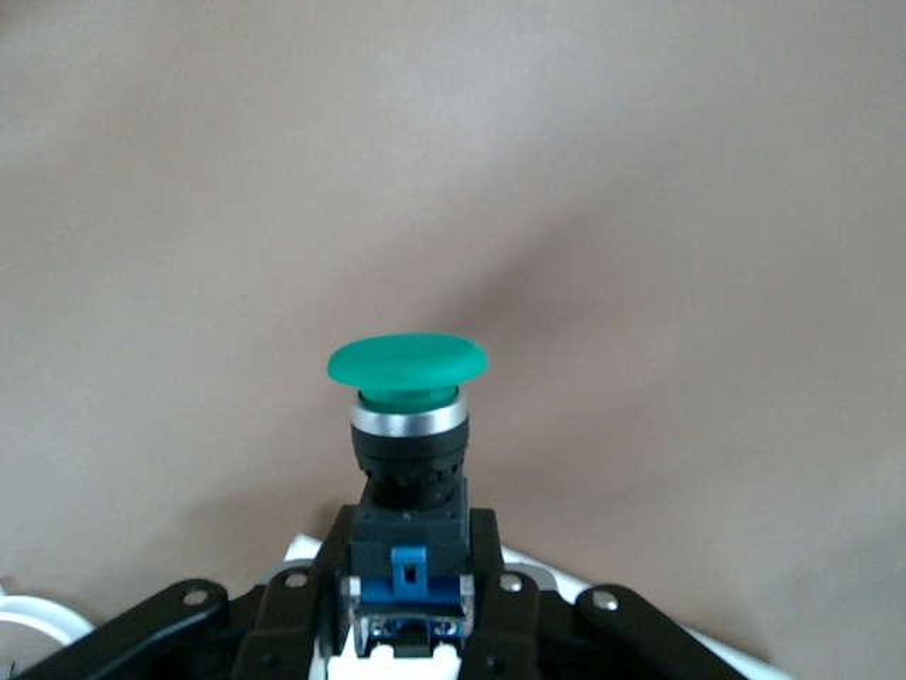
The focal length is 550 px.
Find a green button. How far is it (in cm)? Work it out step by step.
Location: (406, 371)
Edge pixels: (327, 372), (483, 372)
Span in pixels = 483 − 327 = 156 px
Physical span ≈ 3.8 cm
Distance = focal length × physical span ÷ span in pixels = 550 × 3.8 ÷ 156 = 13.4 cm
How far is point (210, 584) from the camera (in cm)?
11.4
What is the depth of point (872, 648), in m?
0.543
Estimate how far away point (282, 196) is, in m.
0.424
